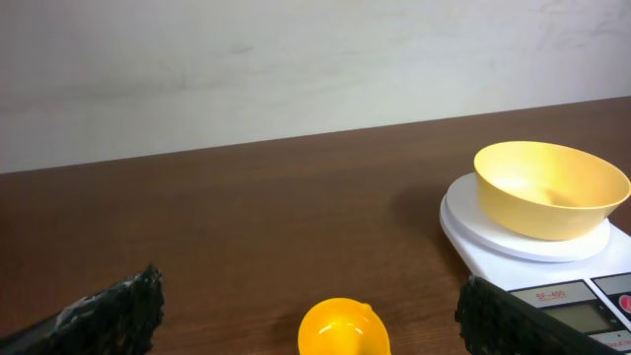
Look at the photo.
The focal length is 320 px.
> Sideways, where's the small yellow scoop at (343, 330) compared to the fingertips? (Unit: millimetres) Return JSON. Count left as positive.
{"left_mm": -22}
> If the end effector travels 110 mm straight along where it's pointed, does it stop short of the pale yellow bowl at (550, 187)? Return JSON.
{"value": true}
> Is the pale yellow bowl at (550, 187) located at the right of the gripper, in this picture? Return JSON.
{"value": true}
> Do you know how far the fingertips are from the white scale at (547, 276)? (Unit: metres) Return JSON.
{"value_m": 0.26}
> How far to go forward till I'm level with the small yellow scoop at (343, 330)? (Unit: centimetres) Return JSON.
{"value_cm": 10}
